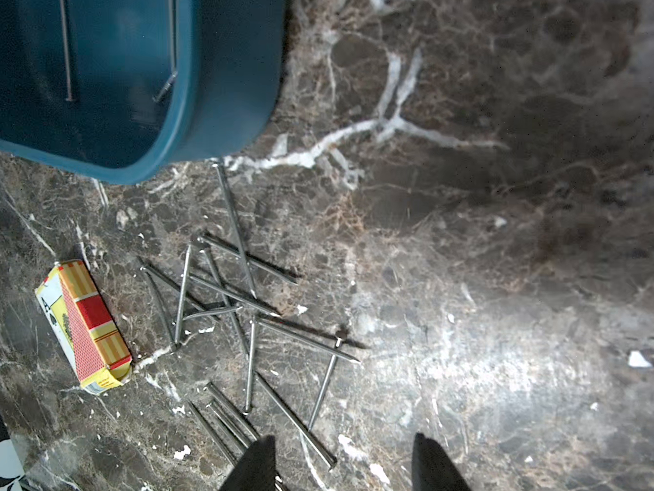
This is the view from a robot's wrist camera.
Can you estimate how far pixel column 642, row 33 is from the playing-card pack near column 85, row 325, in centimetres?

37.0

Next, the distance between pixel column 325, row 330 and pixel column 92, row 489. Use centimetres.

44.9

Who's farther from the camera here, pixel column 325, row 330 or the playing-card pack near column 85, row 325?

playing-card pack near column 85, row 325

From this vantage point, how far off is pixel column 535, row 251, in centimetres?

12.6

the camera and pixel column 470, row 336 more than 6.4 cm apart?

yes

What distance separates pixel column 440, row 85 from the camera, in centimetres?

13.1

